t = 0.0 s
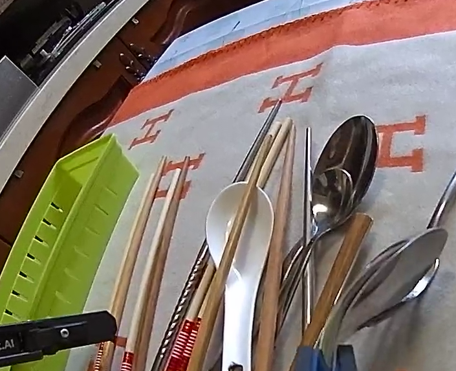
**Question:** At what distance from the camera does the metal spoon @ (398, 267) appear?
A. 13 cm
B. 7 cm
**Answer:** A

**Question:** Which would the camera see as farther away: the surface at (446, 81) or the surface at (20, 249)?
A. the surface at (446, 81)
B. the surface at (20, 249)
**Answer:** B

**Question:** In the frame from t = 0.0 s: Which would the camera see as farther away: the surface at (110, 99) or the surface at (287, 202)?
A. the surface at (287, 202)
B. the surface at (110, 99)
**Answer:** B

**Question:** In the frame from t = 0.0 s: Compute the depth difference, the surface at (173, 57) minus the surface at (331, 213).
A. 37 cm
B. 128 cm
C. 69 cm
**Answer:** A

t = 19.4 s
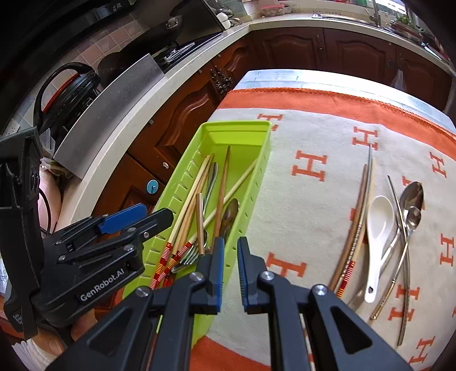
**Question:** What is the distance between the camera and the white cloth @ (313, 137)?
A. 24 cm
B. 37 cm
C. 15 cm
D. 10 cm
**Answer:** A

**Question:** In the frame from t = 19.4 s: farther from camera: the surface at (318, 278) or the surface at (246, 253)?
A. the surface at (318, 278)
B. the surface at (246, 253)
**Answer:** A

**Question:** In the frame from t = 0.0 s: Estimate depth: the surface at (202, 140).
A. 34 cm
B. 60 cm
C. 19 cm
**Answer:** A

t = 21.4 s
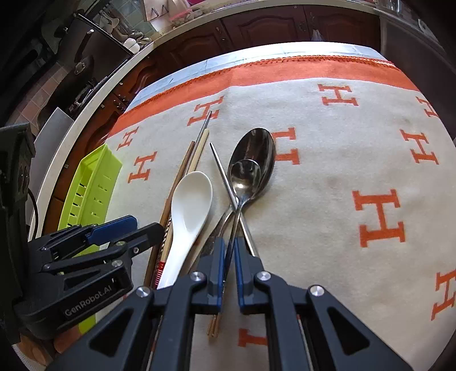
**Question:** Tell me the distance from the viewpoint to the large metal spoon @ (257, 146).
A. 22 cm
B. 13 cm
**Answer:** B

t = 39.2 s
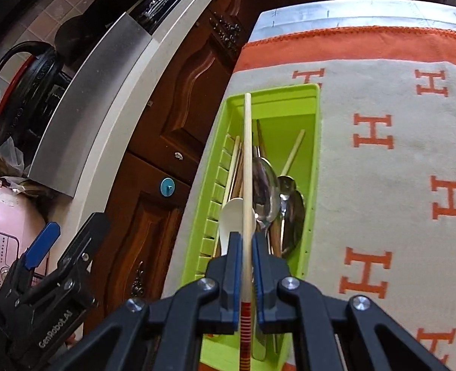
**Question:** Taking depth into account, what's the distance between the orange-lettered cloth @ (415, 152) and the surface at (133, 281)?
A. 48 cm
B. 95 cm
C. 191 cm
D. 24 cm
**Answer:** A

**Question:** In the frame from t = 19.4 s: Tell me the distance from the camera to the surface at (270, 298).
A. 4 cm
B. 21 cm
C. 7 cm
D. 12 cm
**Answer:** C

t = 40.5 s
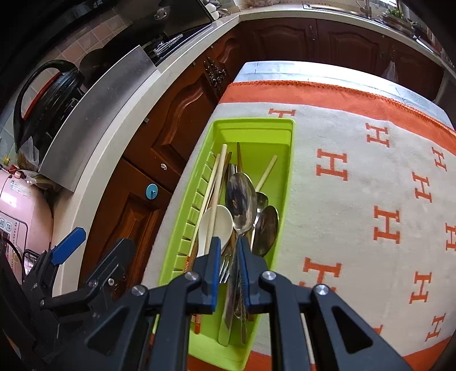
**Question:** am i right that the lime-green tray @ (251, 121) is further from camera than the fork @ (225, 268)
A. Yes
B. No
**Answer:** A

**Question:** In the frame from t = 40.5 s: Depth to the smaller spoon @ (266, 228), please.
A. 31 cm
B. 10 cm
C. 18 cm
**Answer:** C

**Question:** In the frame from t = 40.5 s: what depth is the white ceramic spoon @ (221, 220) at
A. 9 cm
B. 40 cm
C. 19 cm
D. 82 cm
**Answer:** C

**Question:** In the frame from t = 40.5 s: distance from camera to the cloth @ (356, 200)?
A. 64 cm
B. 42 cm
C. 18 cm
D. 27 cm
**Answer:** C

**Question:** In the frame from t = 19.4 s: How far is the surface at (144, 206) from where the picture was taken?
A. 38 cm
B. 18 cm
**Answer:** B

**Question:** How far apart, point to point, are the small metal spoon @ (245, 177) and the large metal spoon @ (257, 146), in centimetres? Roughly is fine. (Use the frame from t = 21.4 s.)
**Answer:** 3 cm

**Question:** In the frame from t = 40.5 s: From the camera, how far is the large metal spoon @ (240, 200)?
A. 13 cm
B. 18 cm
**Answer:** B

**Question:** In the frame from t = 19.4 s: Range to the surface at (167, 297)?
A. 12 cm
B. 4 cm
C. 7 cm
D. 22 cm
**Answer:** C

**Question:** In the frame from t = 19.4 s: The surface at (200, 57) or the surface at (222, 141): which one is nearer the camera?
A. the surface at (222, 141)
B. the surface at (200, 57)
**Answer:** A

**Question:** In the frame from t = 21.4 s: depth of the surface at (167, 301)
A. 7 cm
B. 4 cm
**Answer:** A

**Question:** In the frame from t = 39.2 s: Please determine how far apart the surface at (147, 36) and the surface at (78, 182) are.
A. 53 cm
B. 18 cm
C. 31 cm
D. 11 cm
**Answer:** C

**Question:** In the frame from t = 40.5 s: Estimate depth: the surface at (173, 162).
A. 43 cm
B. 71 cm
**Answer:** A

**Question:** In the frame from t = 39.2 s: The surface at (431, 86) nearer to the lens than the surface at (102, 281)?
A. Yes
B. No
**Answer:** A

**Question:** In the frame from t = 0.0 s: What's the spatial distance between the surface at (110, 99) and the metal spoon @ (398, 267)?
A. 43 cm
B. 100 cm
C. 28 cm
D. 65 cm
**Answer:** D

